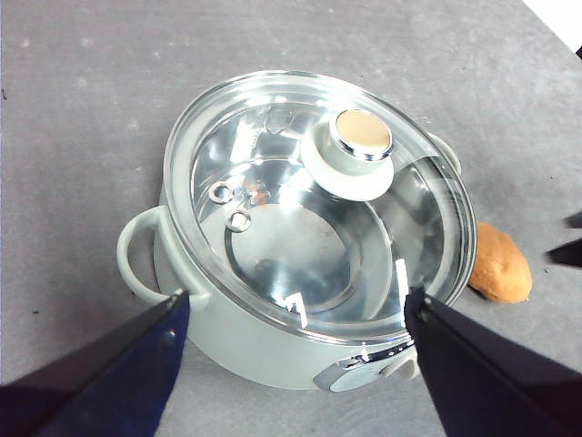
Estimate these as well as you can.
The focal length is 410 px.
jaw tips to the pot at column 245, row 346 forward along the tool axis (cm): 11
left or right from the fingertips to the pot: left
